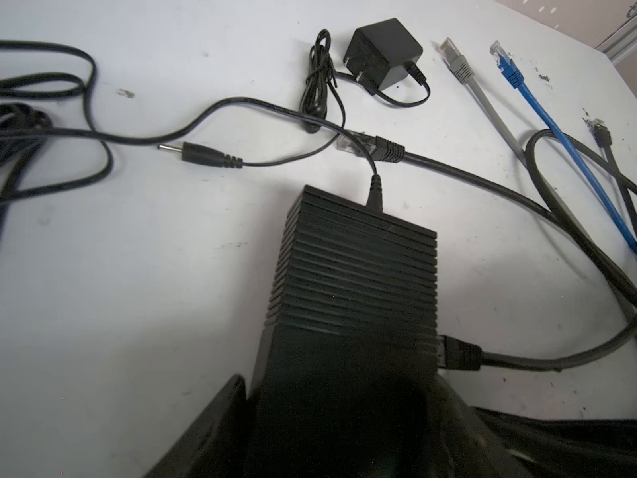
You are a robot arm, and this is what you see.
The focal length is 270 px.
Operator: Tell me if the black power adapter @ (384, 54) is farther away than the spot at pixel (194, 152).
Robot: Yes.
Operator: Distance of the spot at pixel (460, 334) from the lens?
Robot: 14.5 centimeters, roughly.
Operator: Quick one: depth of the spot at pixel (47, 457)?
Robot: 8.4 centimeters, roughly.
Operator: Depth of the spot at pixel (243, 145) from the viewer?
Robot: I'd say 14.2 centimeters.
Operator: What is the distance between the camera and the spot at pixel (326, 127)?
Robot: 15.5 centimeters from the camera.
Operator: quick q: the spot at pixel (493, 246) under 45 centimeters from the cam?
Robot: Yes.
